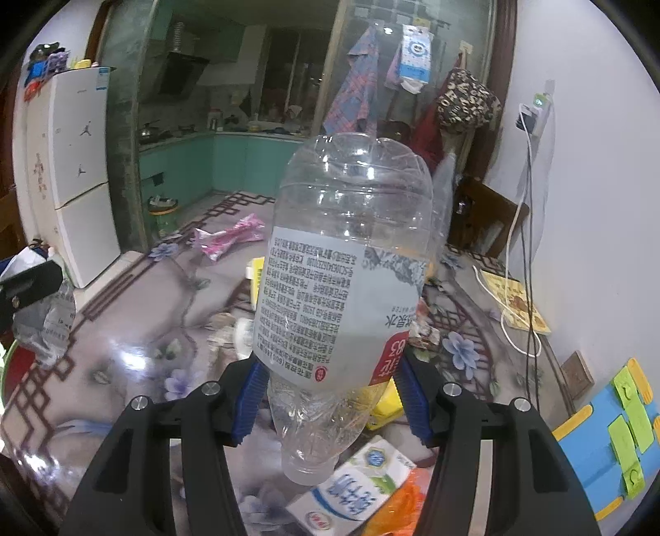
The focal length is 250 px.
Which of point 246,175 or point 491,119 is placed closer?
point 491,119

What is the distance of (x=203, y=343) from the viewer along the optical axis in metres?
0.29

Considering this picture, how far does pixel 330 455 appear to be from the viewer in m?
0.11

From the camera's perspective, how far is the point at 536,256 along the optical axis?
536 millimetres

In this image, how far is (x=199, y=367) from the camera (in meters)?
0.26

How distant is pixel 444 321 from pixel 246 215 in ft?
1.70

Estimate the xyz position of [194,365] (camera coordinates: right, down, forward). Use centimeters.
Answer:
(-16.3, 10.4, 25.9)

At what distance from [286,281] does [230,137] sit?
2.90 meters

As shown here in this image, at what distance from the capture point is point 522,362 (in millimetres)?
347

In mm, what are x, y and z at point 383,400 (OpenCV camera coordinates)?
(44, 103, 193)

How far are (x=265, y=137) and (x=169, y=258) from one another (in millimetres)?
2395

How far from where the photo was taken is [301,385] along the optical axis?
8.0cm

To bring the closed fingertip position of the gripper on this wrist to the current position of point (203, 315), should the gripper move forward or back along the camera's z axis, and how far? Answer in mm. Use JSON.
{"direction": "forward", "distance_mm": 194}

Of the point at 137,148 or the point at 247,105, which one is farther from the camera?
the point at 247,105

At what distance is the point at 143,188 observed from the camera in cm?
152.8

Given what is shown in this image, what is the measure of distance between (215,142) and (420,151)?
2.43 meters

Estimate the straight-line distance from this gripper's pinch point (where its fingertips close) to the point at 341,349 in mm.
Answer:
52

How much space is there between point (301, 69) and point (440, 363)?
3.34 metres

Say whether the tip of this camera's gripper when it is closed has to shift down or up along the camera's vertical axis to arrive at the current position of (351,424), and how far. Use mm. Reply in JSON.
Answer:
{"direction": "down", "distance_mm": 32}

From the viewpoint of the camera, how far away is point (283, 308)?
0.269ft

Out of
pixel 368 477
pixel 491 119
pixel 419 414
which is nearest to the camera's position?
pixel 419 414

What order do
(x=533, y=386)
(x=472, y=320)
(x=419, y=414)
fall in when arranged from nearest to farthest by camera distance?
(x=419, y=414), (x=533, y=386), (x=472, y=320)

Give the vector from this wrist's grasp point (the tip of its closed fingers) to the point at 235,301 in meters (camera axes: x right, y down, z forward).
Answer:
(-0.143, -0.002, 0.232)

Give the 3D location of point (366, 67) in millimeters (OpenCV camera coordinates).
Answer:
(149, -863, 761)

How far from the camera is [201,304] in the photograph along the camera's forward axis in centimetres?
34.0

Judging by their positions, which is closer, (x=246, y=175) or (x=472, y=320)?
(x=472, y=320)

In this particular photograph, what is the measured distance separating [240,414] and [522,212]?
2.760 feet
